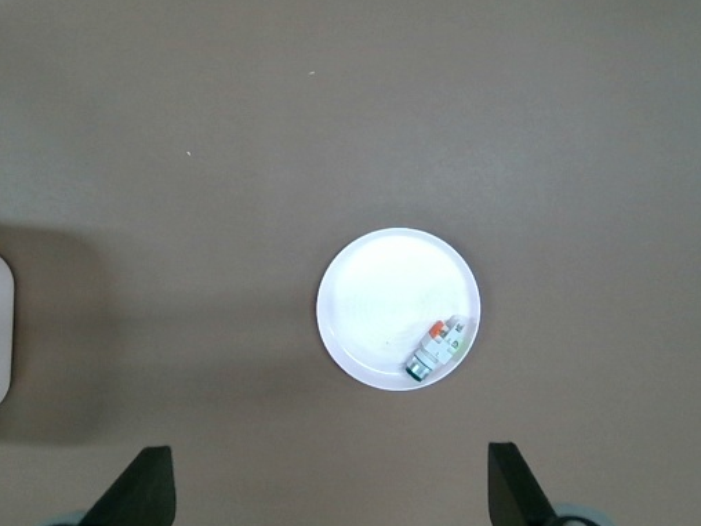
The distance from the camera to the component at pixel <432, 345> is 59.1 cm.
Along the camera's viewing axis, the plate at pixel <377, 301> is 61.7 cm out.
Measured from the camera, the surface at <222, 390> is 63.1 cm away.
The surface at <327, 203> appears at a camera distance of 61.4 cm.
Judging by eye, the surface at <69, 492> is 64.3 cm from the camera.
As the crow flies, the surface at <327, 203> to the surface at <446, 174> is 14.0 cm.
